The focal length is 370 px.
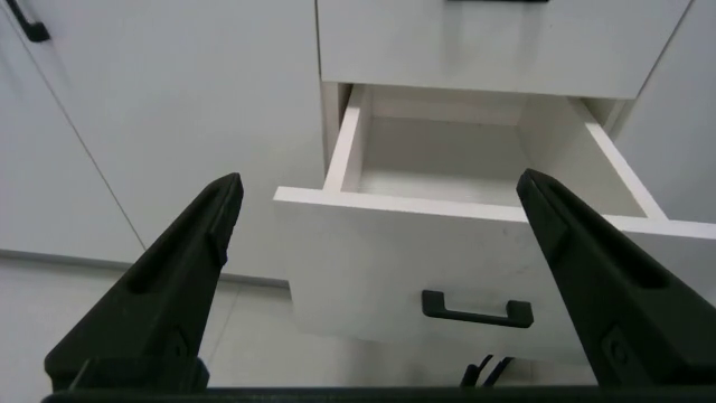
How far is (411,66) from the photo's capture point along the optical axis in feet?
1.416

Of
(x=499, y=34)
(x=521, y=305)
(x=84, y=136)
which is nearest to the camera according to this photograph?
(x=521, y=305)

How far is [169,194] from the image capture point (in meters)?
0.615

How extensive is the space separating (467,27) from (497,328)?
32.3 cm

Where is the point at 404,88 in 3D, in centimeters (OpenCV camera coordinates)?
(8.7, -21.2, 65.7)

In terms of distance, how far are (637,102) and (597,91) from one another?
0.171 ft

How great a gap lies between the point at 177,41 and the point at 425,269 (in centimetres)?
39.6

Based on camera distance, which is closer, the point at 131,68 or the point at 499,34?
the point at 499,34

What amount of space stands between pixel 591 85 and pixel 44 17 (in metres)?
0.661

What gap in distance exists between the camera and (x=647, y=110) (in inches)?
17.22

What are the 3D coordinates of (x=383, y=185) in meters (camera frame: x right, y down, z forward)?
(0.043, -0.034, 0.577)

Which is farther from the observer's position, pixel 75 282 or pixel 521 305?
pixel 75 282

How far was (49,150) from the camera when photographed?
58.6 centimetres

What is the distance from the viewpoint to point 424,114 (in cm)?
69.1

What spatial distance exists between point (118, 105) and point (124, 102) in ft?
0.048

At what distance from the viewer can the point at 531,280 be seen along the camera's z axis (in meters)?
0.326

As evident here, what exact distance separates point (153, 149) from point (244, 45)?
23.7 cm

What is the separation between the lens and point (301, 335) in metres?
0.760

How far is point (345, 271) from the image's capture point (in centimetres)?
34.6

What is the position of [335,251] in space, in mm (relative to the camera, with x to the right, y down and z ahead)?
(-19, 39, 329)

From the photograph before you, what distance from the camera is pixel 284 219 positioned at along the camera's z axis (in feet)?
1.016

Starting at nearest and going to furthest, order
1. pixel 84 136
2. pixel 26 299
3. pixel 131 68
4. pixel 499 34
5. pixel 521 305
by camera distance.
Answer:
pixel 521 305, pixel 499 34, pixel 131 68, pixel 84 136, pixel 26 299

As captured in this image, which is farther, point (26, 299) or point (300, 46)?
point (26, 299)
